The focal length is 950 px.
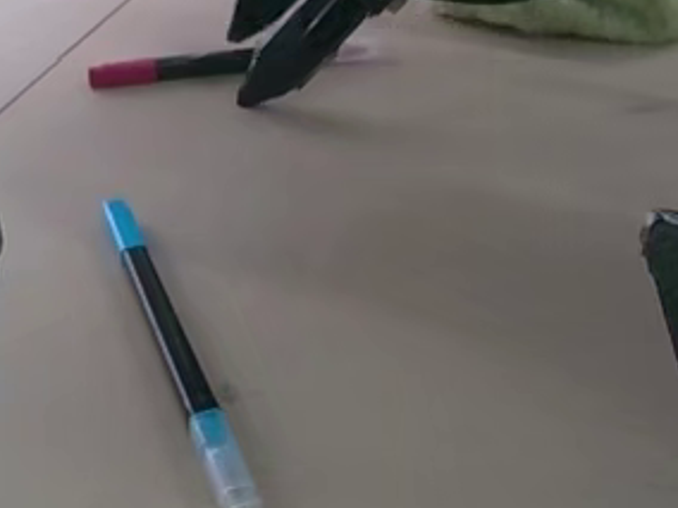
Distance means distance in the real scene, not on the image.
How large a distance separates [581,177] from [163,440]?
19.9 cm

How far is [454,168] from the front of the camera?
1.223 feet

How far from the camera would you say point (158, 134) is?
0.381 metres

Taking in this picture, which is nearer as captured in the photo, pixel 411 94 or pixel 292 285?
pixel 292 285

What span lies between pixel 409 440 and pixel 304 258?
8.2cm

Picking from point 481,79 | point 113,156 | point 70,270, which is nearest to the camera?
point 70,270

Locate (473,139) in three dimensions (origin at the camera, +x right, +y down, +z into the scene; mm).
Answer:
(54, -47, 391)

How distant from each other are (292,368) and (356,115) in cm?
15.7

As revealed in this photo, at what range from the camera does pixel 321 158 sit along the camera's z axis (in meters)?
0.372

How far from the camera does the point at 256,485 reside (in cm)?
24.4

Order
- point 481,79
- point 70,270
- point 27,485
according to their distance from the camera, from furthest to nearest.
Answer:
point 481,79 → point 70,270 → point 27,485

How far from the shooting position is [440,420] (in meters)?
0.266

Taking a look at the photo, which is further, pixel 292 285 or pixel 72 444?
pixel 292 285

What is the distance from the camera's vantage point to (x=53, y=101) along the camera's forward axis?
398mm

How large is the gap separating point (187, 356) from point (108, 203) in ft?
0.268

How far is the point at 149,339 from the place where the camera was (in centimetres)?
28.3

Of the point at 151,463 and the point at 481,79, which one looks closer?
the point at 151,463

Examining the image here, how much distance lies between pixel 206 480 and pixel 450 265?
0.118m

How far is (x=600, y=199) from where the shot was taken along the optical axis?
0.360 meters

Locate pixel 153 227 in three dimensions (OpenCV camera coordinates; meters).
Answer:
(-0.065, -0.009, 0.328)

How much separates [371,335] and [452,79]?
0.598 feet

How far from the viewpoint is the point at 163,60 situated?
417 mm

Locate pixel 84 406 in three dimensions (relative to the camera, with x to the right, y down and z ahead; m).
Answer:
(-0.070, 0.042, 0.259)
